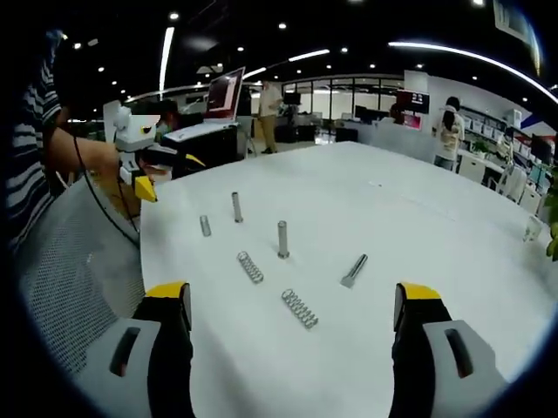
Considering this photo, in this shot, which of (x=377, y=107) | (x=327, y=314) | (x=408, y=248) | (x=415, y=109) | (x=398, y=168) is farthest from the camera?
(x=377, y=107)

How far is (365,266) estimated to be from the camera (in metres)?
0.241

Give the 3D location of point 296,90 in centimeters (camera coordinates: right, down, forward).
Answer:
(31.3, -373.6, 507.2)

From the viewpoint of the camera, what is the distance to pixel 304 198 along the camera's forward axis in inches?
17.03

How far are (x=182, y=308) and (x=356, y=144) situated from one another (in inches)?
49.29

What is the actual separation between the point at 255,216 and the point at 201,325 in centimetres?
23.5

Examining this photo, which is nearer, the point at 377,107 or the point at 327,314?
the point at 327,314

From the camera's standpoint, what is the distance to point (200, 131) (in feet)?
2.025

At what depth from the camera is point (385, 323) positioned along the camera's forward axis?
156 mm

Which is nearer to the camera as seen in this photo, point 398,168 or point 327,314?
point 327,314

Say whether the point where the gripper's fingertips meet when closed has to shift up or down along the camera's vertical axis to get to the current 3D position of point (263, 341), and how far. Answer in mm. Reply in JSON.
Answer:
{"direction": "down", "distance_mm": 76}

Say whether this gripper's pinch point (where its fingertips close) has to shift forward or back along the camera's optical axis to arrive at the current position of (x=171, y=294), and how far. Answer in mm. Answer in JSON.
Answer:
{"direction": "back", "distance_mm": 51}

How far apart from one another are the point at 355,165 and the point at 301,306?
61.2 centimetres

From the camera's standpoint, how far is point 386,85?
368.8 cm

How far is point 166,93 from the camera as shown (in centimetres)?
385.1

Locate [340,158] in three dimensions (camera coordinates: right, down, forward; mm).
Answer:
(241, -217, 777)

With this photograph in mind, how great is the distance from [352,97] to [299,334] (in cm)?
575.4

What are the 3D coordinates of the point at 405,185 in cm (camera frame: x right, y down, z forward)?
(39.0, -6.8, 51.0)

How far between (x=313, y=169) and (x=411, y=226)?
15.28 inches

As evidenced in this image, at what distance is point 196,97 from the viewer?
4404 mm

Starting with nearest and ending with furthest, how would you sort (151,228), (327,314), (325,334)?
(325,334), (327,314), (151,228)

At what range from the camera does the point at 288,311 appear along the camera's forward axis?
0.608 feet

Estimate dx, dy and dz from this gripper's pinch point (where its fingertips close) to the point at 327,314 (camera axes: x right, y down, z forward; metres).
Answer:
(0.042, 0.059, 0.053)

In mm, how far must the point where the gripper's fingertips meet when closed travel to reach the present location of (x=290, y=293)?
93

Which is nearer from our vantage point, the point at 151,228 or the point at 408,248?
the point at 408,248

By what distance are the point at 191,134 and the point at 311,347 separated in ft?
2.279

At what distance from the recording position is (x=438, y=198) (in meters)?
0.431
